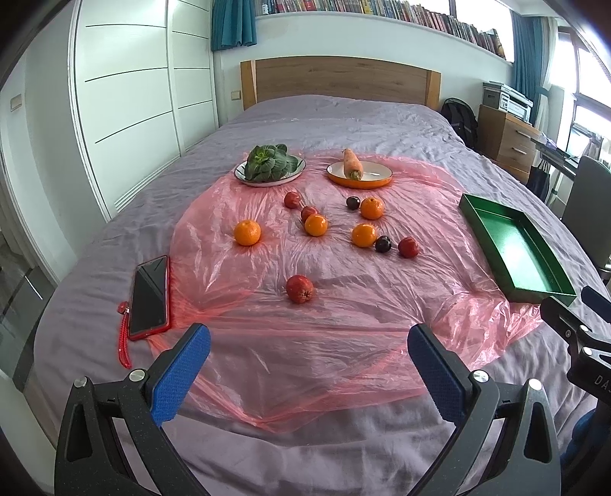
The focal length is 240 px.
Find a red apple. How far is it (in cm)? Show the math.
Pixel: (300, 288)
Endpoints: (294, 275), (305, 301)
Apparent size = √((305 − 294)² + (301 − 275)²) = 28 px
True size ≈ 3.5 cm
Depth = focal length × true size / apparent size = 240 × 3.5 / 28 = 30.0 cm
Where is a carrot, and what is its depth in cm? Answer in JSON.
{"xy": [353, 168], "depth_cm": 52.2}
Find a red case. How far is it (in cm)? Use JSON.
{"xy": [143, 334], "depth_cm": 25.2}
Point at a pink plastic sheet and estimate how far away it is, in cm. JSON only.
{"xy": [283, 362], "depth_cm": 22.8}
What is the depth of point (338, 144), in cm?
76.7
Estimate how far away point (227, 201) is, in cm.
43.7
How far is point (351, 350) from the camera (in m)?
0.23
